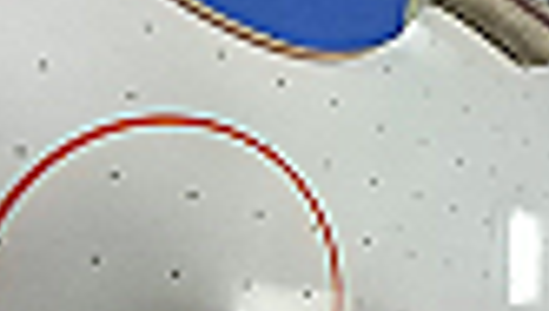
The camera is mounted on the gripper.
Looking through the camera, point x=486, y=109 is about 29.5cm away.
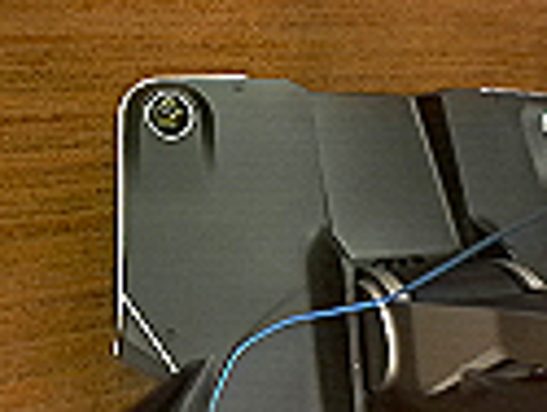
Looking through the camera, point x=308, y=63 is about 78.8cm away.
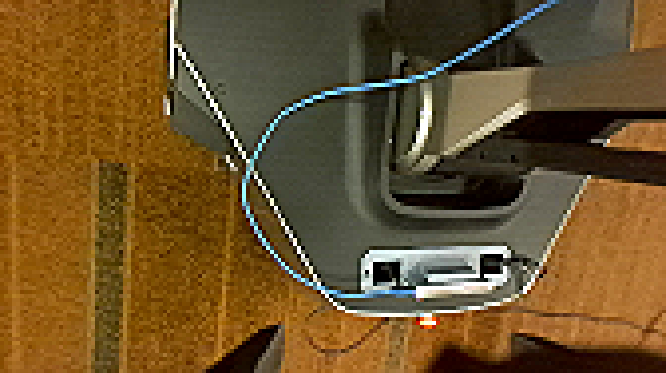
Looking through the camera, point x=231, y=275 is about 73.5cm away.
